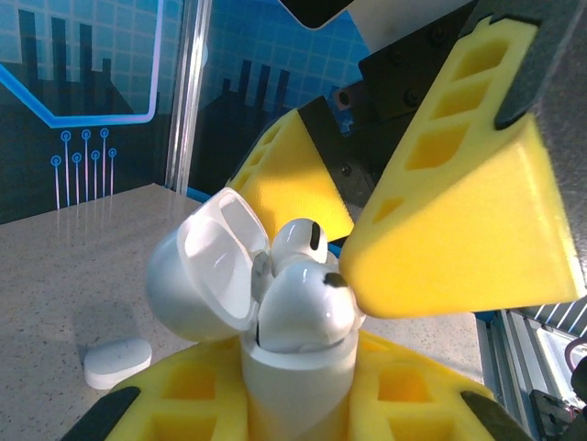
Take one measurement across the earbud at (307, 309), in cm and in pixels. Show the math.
True size ≈ 1.4 cm
Endpoints: (307, 259), (307, 351)
Apparent size = 351 - 259 = 92 px
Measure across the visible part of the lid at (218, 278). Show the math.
True size ≈ 1.9 cm
Endpoints: (176, 231), (253, 316)
Apparent size = √((253 - 176)² + (316 - 231)²) = 115 px
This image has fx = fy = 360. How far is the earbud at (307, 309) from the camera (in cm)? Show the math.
Depth = focal length × true size / apparent size = 360 × 1.4 / 92 = 5.5 cm
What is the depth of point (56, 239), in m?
0.53
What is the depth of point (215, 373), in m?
0.07
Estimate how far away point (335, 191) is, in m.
0.15
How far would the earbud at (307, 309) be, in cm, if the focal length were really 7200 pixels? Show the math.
Depth = focal length × true size / apparent size = 7200 × 1.4 / 92 = 109.6 cm
